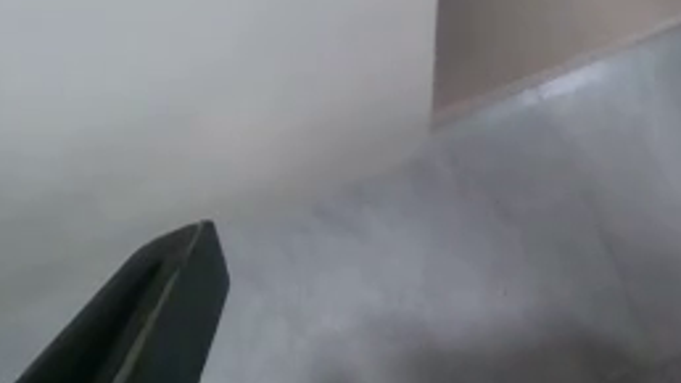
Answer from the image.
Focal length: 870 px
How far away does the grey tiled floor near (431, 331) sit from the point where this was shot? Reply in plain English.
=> From the look of it, the grey tiled floor near (431, 331) is 0.73 m from the camera.
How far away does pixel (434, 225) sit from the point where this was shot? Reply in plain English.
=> From the look of it, pixel (434, 225) is 0.75 m from the camera.
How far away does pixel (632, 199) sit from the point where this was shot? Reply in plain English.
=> From the look of it, pixel (632, 199) is 0.75 m from the camera.
